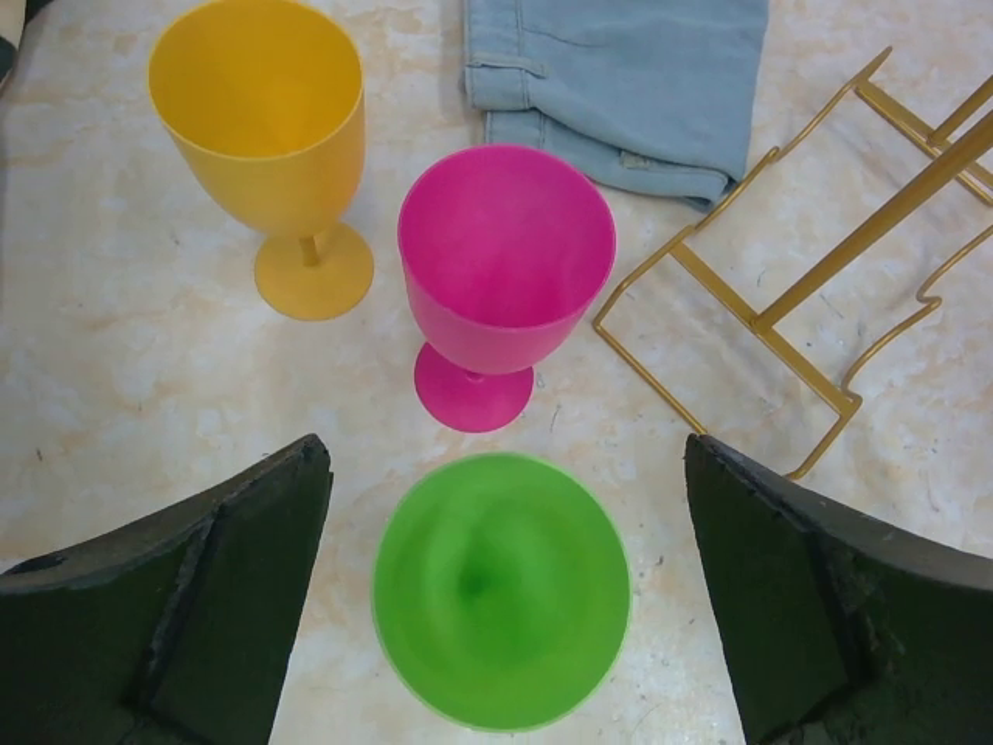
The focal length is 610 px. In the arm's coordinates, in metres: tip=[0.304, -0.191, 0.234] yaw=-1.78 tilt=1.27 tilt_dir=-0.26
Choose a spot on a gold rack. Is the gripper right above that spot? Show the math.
Gold rack: pixel (953, 159)
Going straight down, the gripper lands at: (475, 518)
Error right in the image ≈ 0.173 m
Error up in the image ≈ 0.125 m
Image right, in the arm's axes = (cos(yaw), sin(yaw)) = (cos(-1.78), sin(-1.78)) = (-0.208, -0.978)
Image up, in the arm's axes = (-sin(yaw), cos(yaw)) = (0.978, -0.208)
Move = error right × image right + error up × image up = 0.173 × (-0.208, -0.978) + 0.125 × (0.978, -0.208) = (0.086, -0.195) m
New position = tip + move = (0.304, -0.191) + (0.086, -0.195) = (0.390, -0.386) m
Length of the move = √(0.086² + (-0.195)²) = 0.213 m
Lined up (within 0.02 m)? 0.213 ≥ 0.02, so no
